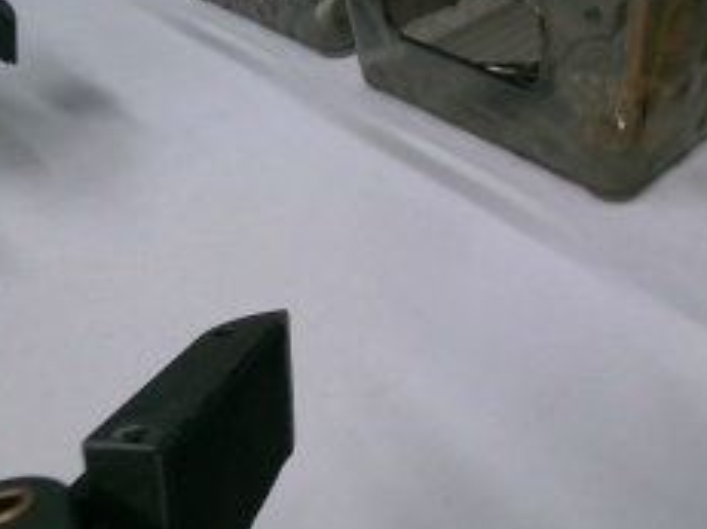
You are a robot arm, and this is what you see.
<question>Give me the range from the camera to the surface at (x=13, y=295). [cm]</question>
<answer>25.2 centimetres</answer>
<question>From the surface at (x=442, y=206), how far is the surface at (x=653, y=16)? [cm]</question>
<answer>9.2 centimetres</answer>
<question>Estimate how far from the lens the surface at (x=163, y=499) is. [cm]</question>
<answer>6.6 centimetres</answer>
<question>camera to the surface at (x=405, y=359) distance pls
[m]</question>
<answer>0.188 metres</answer>
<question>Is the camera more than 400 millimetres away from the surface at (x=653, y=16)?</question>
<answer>no</answer>
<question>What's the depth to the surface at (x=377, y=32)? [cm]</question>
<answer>28.0 centimetres</answer>
